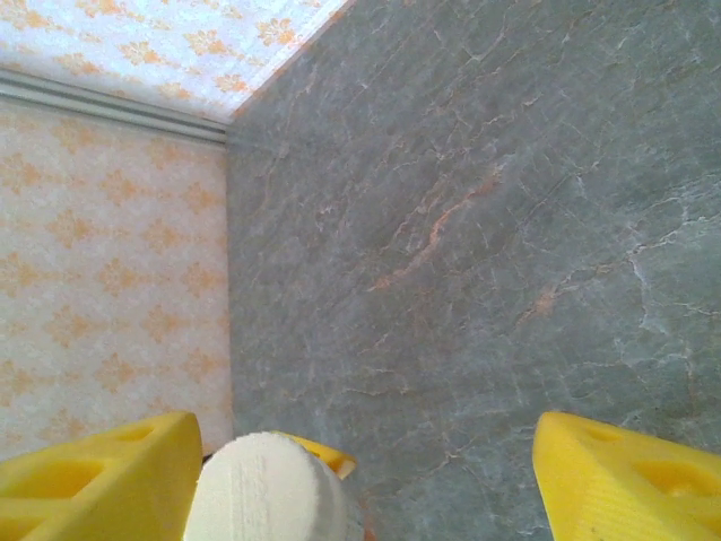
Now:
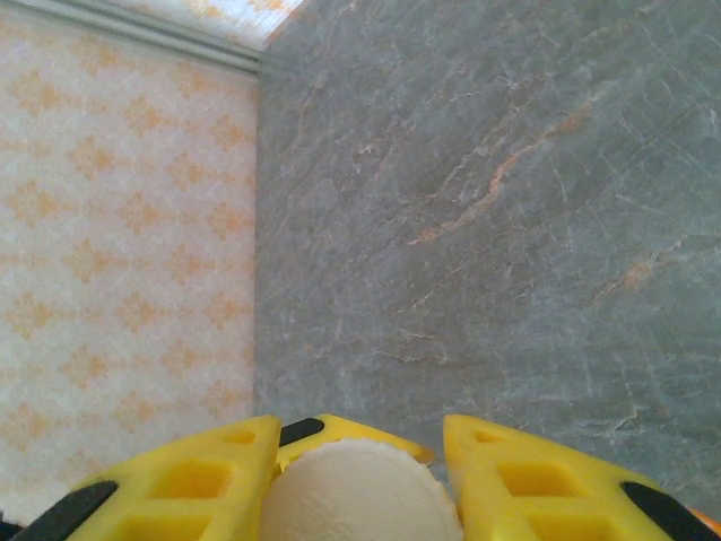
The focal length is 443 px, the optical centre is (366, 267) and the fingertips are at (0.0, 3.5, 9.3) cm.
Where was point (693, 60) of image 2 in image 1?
[562, 141]
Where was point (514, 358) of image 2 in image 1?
[461, 381]
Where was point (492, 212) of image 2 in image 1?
[433, 260]
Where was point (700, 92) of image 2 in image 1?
[569, 164]
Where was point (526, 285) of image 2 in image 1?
[464, 318]
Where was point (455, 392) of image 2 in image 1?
[416, 417]
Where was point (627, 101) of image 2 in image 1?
[523, 170]
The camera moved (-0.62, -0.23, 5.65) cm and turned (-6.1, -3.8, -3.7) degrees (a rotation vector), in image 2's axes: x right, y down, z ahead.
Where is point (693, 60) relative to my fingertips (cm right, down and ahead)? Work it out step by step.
In image 1: (562, 141)
Lens distortion: small
With the camera's turn undone = (562, 141) rotated by (6.1, 3.8, 3.7) degrees = (616, 98)
Parallax in x = 616 - 693 = -77 px
Pixels from centre = 616 - 366 = 250 px
Depth = (focal length * move right - pixels from centre * move ahead) / parallax = (443 * (-0.62) - 250 * 5.65) / (-77) = (-274.66 - 1412.5) / (-77) = -1687.16 / (-77) = 21.9 cm
Right of the camera ~ 16.4 cm
Down from the camera ~ -10.3 cm
Offset = (right, down, depth) - fingertips = (16.4, -10.3, 21.9) - (0.0, 3.5, 9.3) = (16.4, -13.8, 12.6) cm
Between the fingers? no
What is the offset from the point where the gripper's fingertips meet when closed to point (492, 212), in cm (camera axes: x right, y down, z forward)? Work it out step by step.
In image 1: (433, 260)
Lens distortion: small
With the camera's turn undone = (433, 260) rotated by (6.1, 3.8, 3.7) degrees = (466, 218)
Parallax in x = 466 - 492 = -26 px
Pixels from centre = 466 - 366 = 100 px
Depth = (focal length * move right - pixels from centre * move ahead) / parallax = (443 * (-0.62) - 100 * 5.65) / (-26) = (-274.66 - 565) / (-26) = -839.66 / (-26) = 32.3 cm
Right of the camera = (x - centre x) * depth / focal length = (492 - 366) * 32.3 / 443 = 9.2 cm
Down from the camera = (y - centre y) * depth / focal length = (212 - 267) * 32.3 / 443 = -4.0 cm
Offset = (right, down, depth) - fingertips = (9.2, -4.0, 32.3) - (0.0, 3.5, 9.3) = (9.2, -7.5, 23.0) cm
Between the fingers? no
